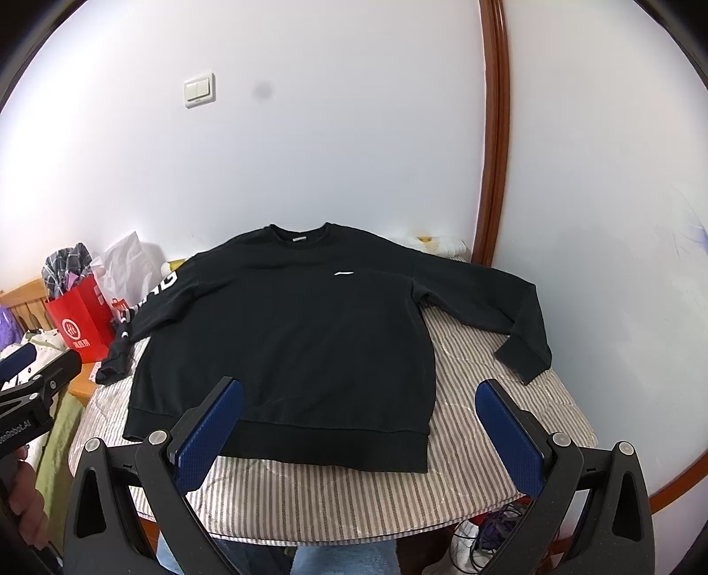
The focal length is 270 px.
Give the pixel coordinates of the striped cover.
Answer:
[486, 442]

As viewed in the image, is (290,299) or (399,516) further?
(290,299)

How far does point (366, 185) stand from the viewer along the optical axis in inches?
26.65

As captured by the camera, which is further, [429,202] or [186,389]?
[429,202]

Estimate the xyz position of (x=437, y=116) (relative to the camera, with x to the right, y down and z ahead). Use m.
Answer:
(0.208, -0.496, 0.585)

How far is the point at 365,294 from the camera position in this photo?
565 millimetres

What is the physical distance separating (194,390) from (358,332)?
0.29m

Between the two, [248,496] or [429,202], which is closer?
[248,496]

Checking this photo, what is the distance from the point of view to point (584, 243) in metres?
0.41

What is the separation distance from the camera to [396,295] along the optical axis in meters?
0.55

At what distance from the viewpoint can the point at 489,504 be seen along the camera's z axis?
9.04 inches

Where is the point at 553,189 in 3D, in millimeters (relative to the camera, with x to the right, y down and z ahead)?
(439, -256, 467)

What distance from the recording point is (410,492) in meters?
0.26

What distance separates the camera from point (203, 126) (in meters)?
0.52

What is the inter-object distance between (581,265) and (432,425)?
17.60 inches

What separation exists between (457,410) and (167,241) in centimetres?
86.4

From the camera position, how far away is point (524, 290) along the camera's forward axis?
48.3 centimetres

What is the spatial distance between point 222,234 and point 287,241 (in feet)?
0.64
